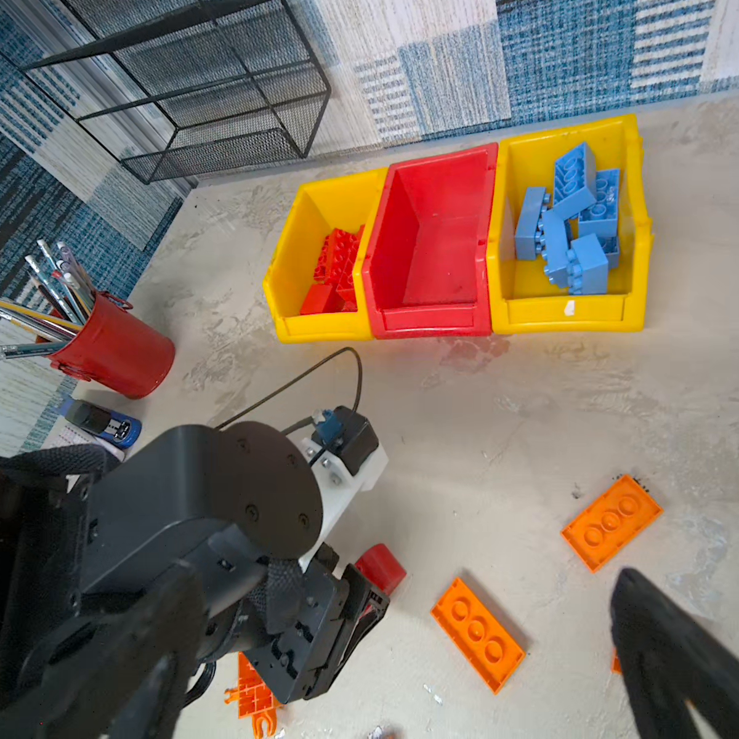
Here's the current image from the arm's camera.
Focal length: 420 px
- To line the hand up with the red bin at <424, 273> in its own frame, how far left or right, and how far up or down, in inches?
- It's 0.6 in to the right and 1.4 in down in the gripper's frame.
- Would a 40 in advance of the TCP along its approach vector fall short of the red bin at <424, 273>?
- No.
